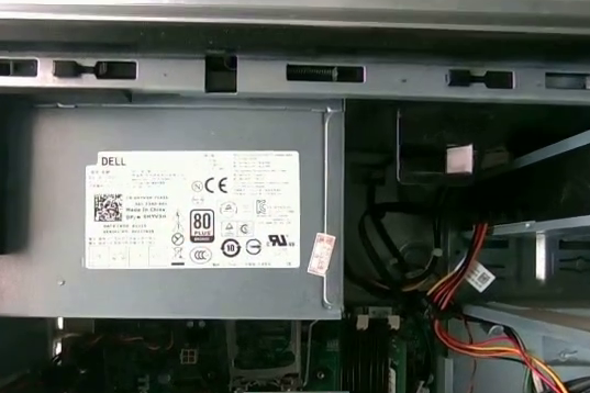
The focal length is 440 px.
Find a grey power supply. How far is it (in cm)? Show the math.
Location: (163, 206)
Edge pixels: (6, 207), (342, 210)
Span in pixels = sqrt((342 - 6)^2 + (210 - 207)^2) = 336 px
Real span: about 12.2 cm
Depth = focal length * real span / span in pixels = 440 * 12.2 / 336 = 16.0 cm
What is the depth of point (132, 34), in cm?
14.4
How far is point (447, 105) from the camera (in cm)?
15.9
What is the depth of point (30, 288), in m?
0.155
